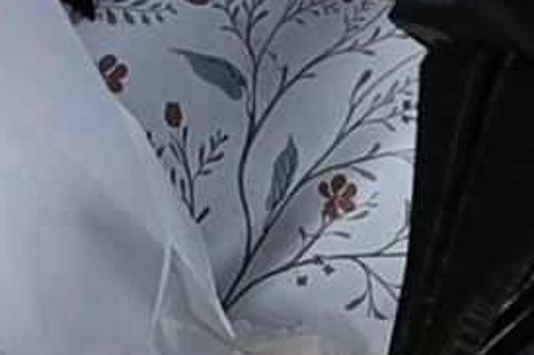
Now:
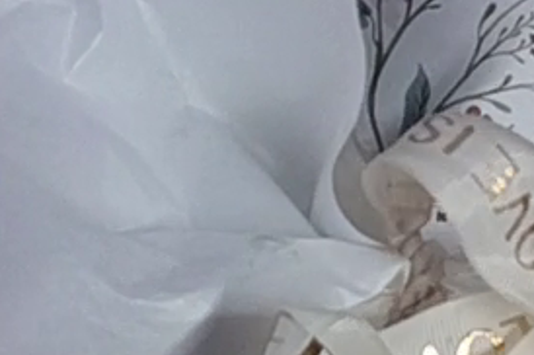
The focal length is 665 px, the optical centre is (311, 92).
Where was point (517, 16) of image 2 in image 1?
[392, 82]
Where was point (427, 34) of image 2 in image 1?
[300, 104]
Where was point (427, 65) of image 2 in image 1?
[297, 135]
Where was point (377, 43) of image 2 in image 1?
[250, 115]
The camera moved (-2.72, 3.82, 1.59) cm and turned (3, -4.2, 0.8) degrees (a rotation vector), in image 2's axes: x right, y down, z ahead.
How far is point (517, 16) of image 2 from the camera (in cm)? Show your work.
In image 1: (392, 82)
Lens distortion: too large to triangulate
Depth by eye ≈ 24.3 cm
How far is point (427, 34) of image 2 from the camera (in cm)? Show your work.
In image 1: (300, 104)
Lens distortion: small
Without the rotation = (300, 104) rotated by (-3, 4.2, -0.8) degrees = (349, 139)
Shift in y = 139 - 34 = 105 px
Pixels from centre = 139 - 92 = 47 px
Depth = (focal length · move down - pixels from centre · move ahead) / shift = (665 · 3.82 - 47 · 1.59) / 105 = (2540.3 - 74.73) / 105 = 2465.57 / 105 = 23.5 cm
